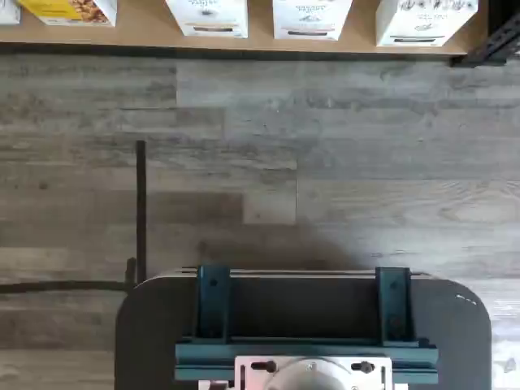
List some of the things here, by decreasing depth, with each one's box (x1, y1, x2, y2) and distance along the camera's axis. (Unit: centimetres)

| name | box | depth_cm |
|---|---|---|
| white cardboard box | [273, 0, 353, 41] | 81.4 |
| white cardboard box | [376, 0, 479, 46] | 79.3 |

